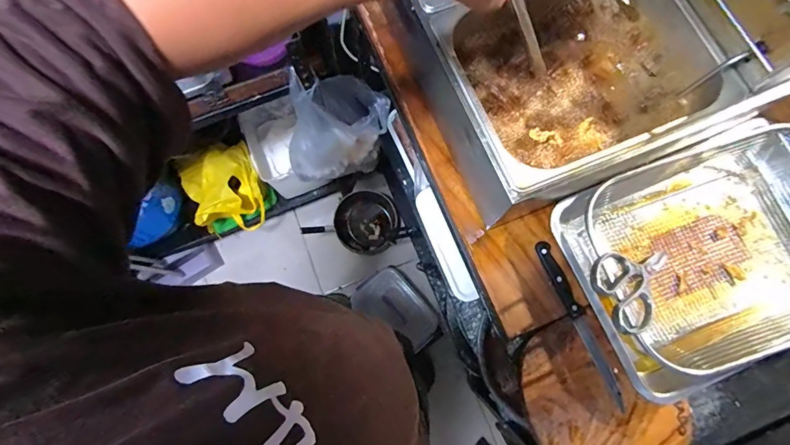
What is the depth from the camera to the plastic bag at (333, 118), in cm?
98.0
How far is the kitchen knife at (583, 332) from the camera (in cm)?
56.9
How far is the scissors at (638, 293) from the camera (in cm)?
52.4
